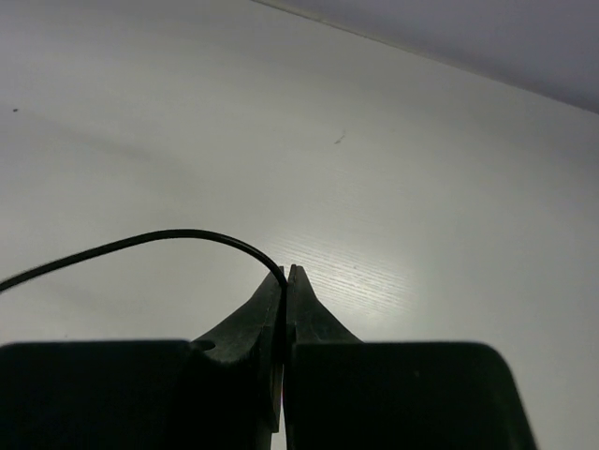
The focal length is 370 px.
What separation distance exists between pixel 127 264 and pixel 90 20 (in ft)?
1.145

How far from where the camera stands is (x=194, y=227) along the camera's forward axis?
42.2 cm

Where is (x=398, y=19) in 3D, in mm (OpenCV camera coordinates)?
(141, -303, 534)

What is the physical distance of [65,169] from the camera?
423mm

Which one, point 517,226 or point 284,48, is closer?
point 517,226

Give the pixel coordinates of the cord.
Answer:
(140,238)

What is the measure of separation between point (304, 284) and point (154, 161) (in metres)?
0.376

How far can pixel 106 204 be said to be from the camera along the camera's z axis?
1.365 ft

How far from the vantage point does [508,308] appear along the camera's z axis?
443mm

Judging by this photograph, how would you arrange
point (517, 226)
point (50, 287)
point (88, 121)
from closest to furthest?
point (50, 287), point (88, 121), point (517, 226)

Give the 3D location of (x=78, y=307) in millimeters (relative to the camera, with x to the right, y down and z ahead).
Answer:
(-230, 81, 377)

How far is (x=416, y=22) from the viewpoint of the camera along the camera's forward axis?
532 mm

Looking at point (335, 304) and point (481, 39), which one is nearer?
point (335, 304)

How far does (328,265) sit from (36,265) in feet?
1.023

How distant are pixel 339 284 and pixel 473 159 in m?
0.264

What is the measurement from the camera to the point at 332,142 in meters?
0.485

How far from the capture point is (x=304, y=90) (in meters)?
0.507

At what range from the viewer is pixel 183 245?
0.413 m
